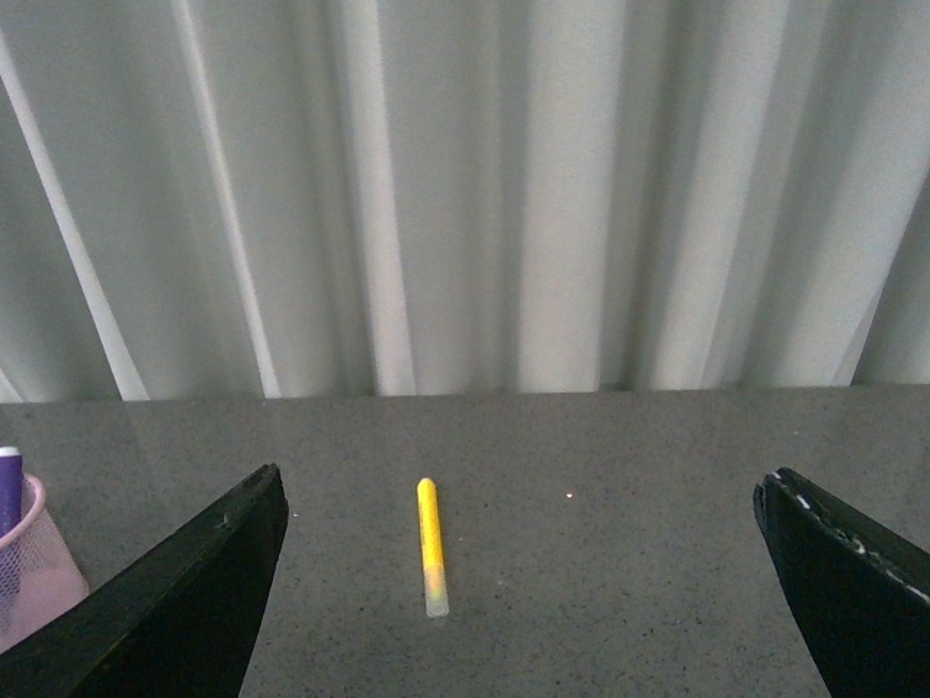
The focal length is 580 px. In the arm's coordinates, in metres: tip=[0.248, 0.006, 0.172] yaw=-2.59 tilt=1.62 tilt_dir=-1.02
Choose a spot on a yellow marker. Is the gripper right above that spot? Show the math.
Yellow marker: pixel (432, 564)
Going straight down, the gripper lands: below the image
Gap right in the image ≈ -0.041 m
Gap up in the image ≈ 0.239 m
Image right, in the arm's axes = (cos(yaw), sin(yaw)) = (cos(-2.59), sin(-2.59)) = (-0.852, -0.524)
Image up, in the arm's axes = (-sin(yaw), cos(yaw)) = (0.524, -0.852)
Move = gap right · image right + gap up · image up = -0.041 · (-0.852, -0.524) + 0.239 · (0.524, -0.852) = (0.160, -0.182) m
Goal = tip + move = (0.248, 0.006) + (0.160, -0.182) = (0.408, -0.176) m
Length of the move = √(0.160² + (-0.182)²) = 0.242 m
Lined up (within 0.02 m)? 0.242 ≥ 0.02, so no
